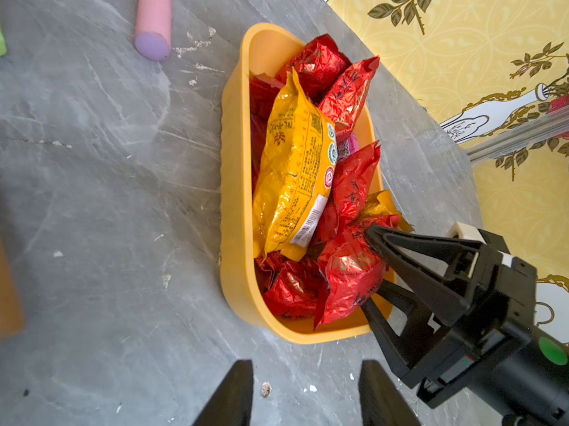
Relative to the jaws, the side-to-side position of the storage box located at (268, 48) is 0.030 m left.
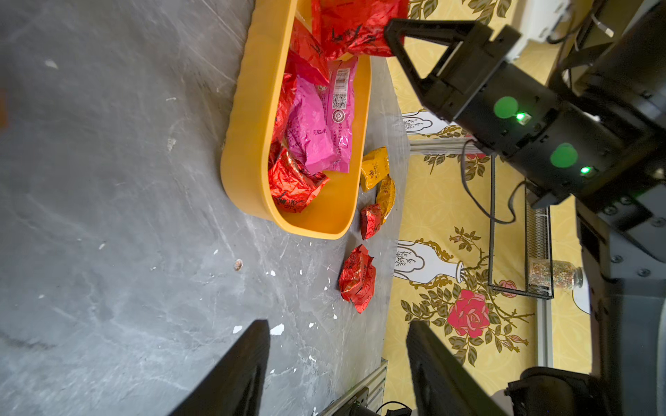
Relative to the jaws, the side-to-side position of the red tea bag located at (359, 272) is 0.045 m right.
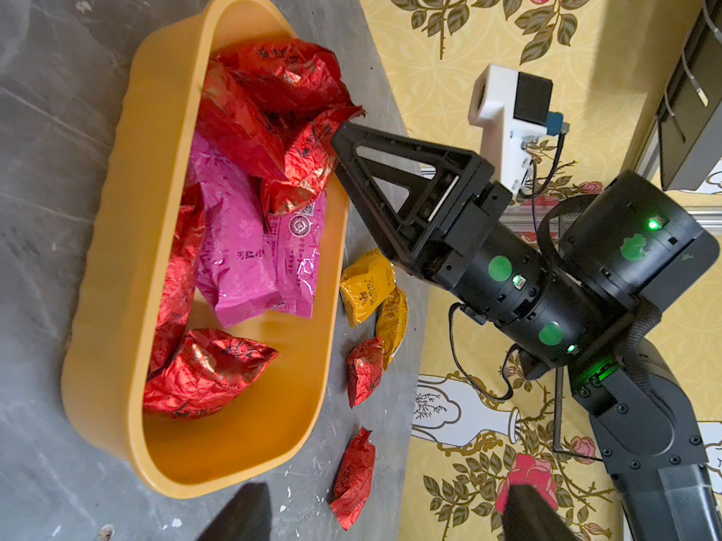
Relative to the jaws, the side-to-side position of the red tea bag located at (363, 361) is 0.019 m left.
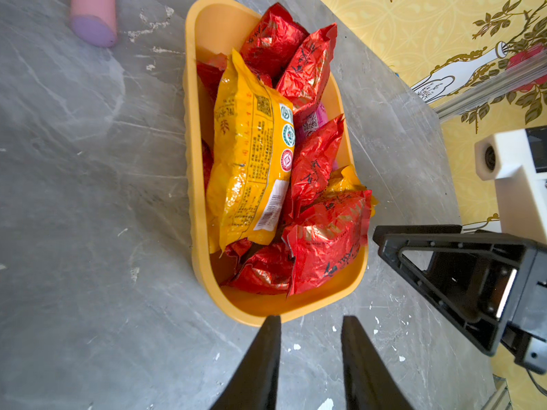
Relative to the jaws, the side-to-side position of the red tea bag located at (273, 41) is 0.030 m left.
